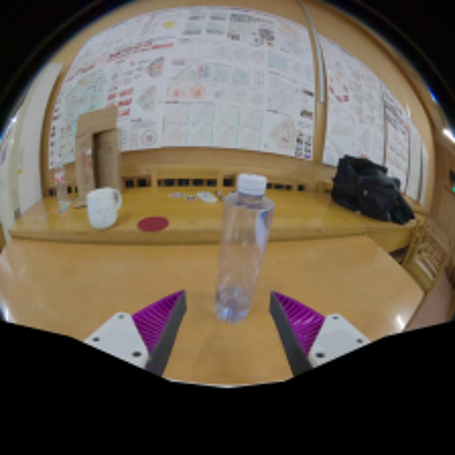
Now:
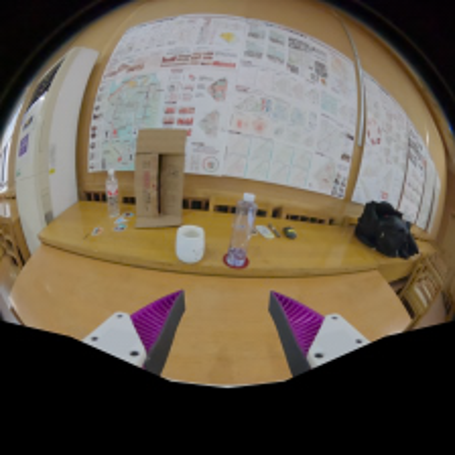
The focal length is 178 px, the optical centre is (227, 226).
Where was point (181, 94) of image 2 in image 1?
[122, 79]
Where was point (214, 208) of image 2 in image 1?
[158, 182]
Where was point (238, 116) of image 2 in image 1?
[175, 87]
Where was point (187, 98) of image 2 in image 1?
[127, 81]
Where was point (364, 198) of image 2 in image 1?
[337, 156]
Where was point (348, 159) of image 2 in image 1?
[310, 116]
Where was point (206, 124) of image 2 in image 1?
[143, 100]
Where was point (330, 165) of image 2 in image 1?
[287, 123]
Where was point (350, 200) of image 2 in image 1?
[321, 161]
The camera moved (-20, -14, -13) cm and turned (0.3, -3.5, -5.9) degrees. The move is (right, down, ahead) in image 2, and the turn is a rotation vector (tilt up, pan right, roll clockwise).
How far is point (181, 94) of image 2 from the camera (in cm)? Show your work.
Same point in image 1: (122, 79)
Lens distortion: too large to triangulate
Depth ≈ 69.2 cm
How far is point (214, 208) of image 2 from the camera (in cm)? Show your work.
Same point in image 1: (158, 182)
Lens distortion: too large to triangulate
Depth ≈ 98.2 cm
